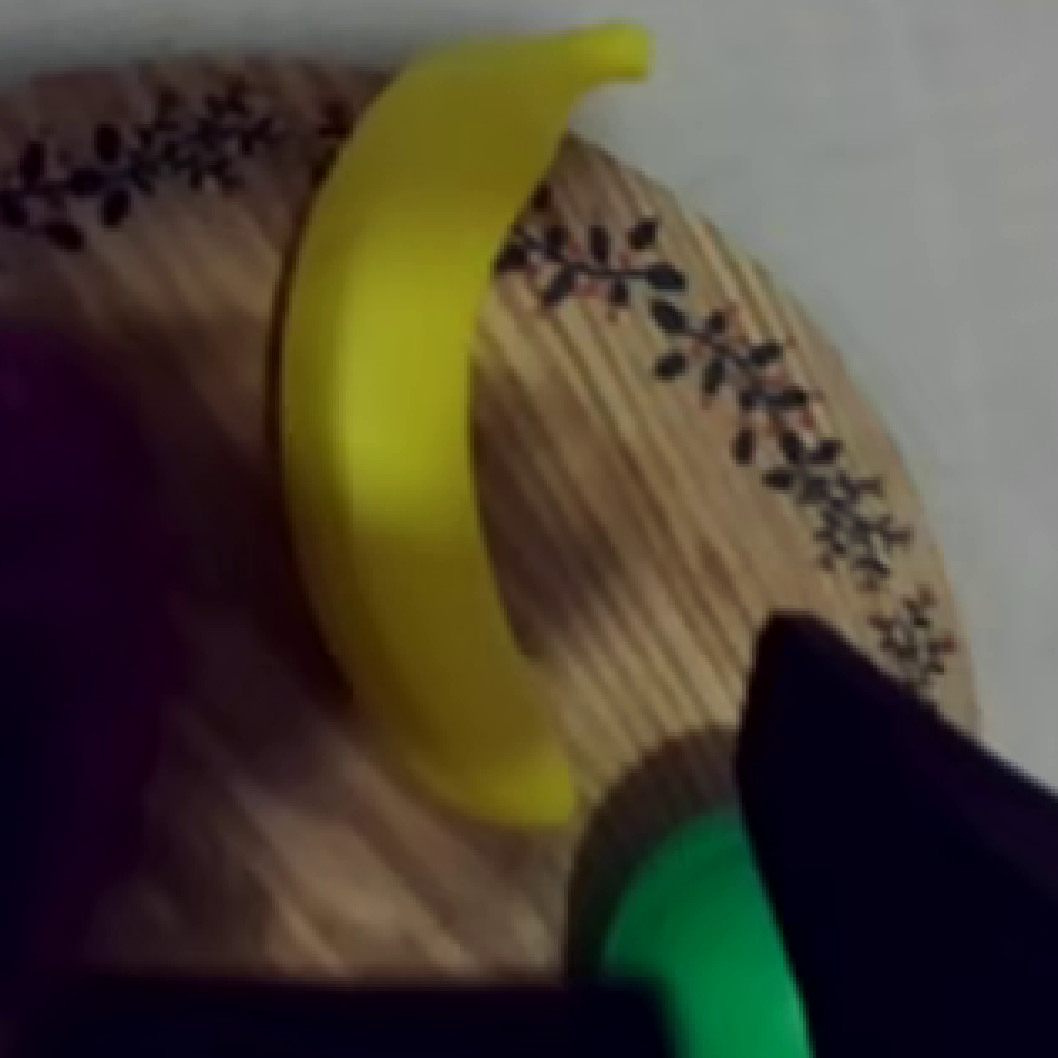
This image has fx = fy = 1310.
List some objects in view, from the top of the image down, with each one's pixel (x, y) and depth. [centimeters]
- yellow banana: [401, 240]; 20.7 cm
- green plastic object: [693, 921]; 20.9 cm

